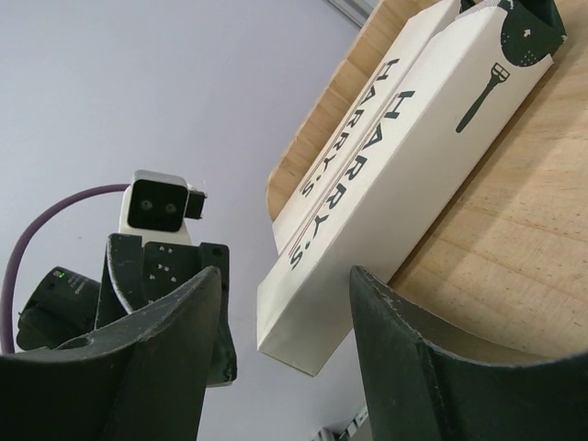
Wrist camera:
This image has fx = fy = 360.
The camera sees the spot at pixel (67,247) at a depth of 24.3 in.
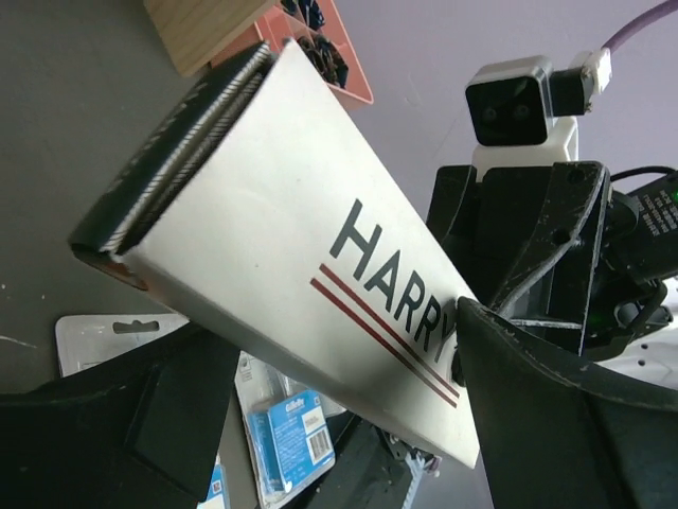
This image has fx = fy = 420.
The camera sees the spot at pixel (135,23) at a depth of 16.2 in.
